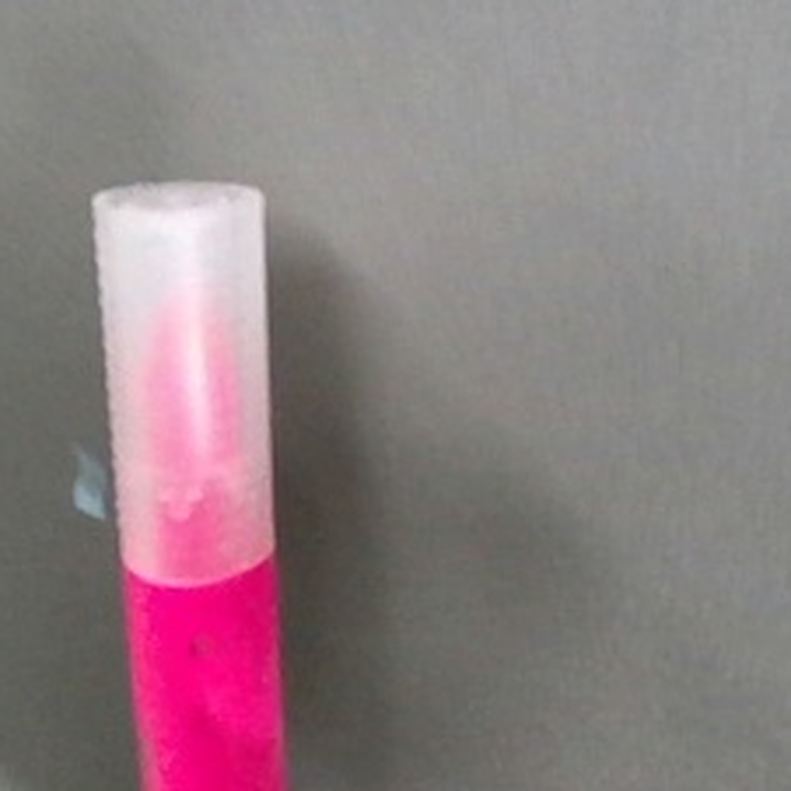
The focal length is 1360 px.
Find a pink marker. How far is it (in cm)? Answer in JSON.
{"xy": [180, 243], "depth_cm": 11.7}
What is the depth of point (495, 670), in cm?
16.2
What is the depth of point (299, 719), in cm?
17.2
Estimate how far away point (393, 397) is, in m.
0.15
